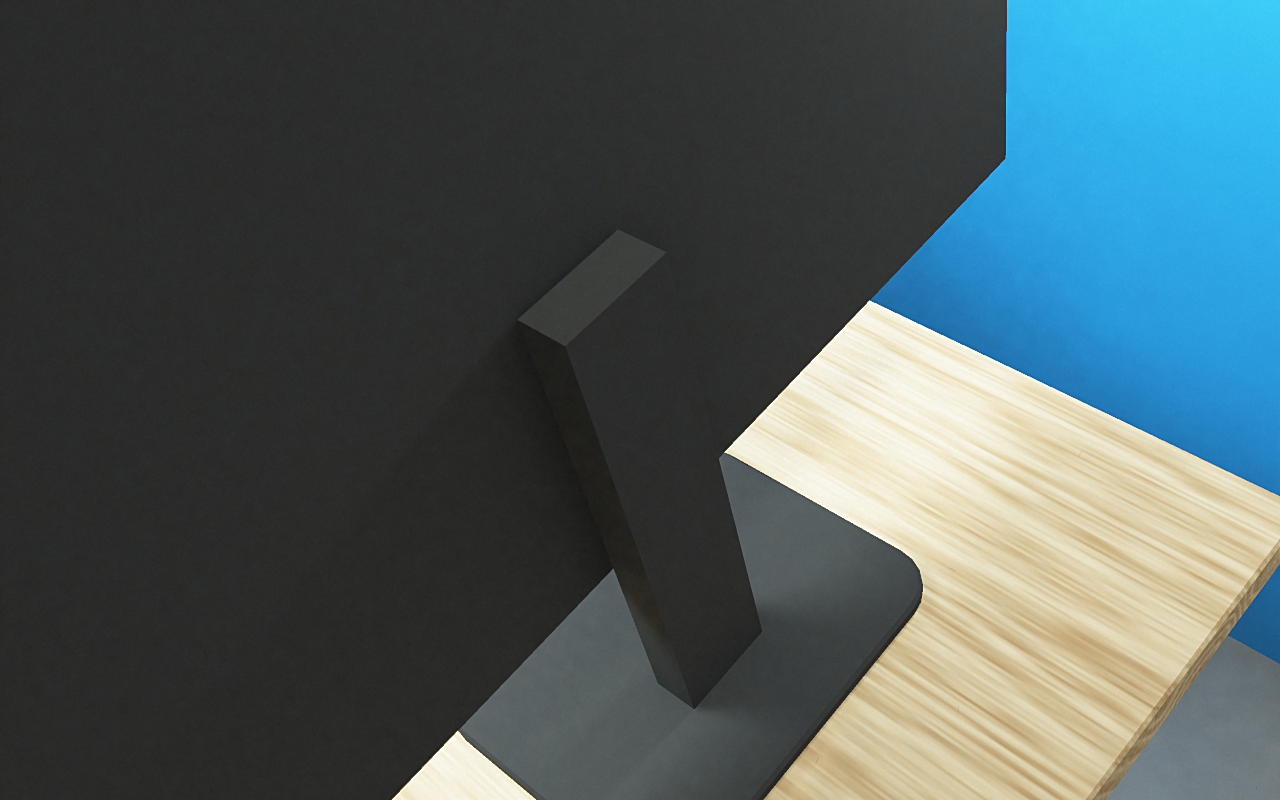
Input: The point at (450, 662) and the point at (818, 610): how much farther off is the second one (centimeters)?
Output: about 14.8 cm
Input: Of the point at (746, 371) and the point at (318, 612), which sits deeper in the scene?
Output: the point at (746, 371)
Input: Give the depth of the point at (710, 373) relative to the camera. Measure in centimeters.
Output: about 59.1 cm
